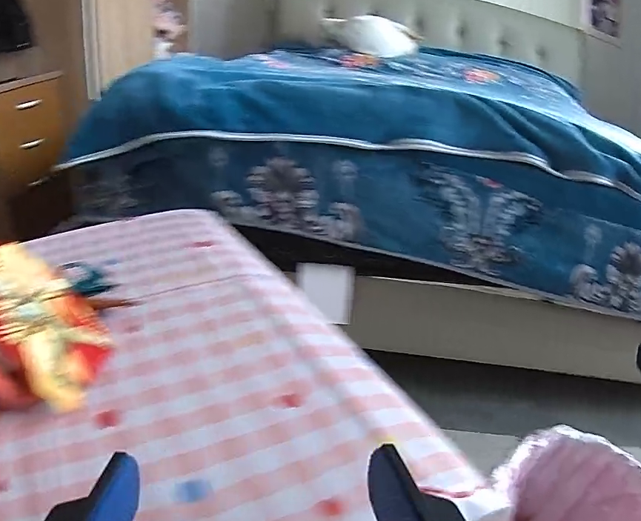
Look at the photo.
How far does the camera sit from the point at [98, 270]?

38.0 cm or so.

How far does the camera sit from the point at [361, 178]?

63.5 cm or so.

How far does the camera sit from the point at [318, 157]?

62.2 cm or so.

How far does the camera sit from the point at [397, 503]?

9.0 cm or so.

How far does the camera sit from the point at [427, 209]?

64.9 cm or so.

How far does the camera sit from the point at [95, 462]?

21.0 cm or so.

